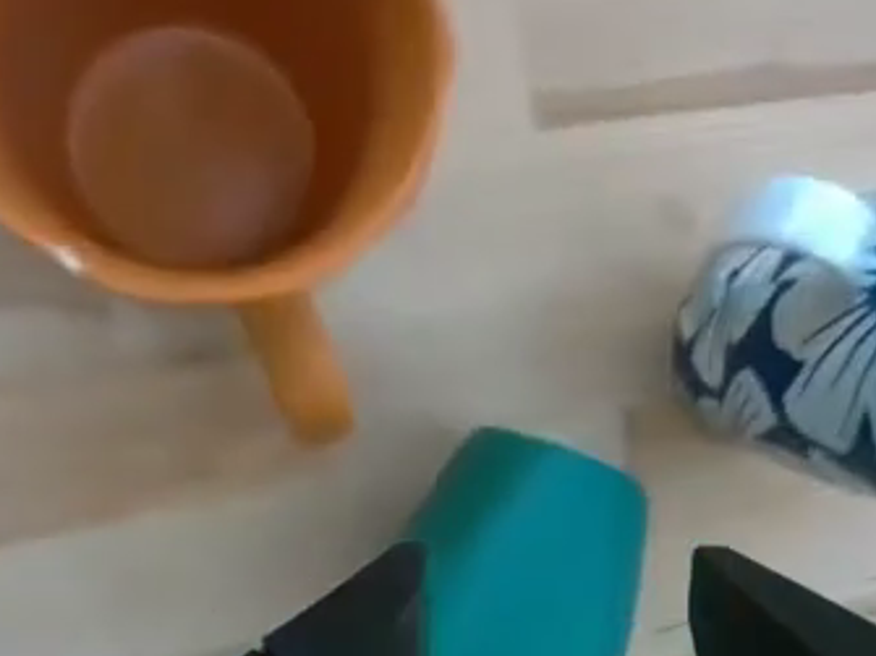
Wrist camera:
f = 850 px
If one arm comes in from the left edge of the photo and another from the right, which arm is farther from the orange mug at (168,121), left or right?

right

Suppose the dark green cup at (519,644) leans over sideways onto the orange mug at (168,121). Which side of the dark green cup at (519,644) should be propped, right or left, camera's view?

left

If you read the image row by row starting at the bottom edge, which of the orange mug at (168,121) or the dark green cup at (519,644) comes up first?

the dark green cup

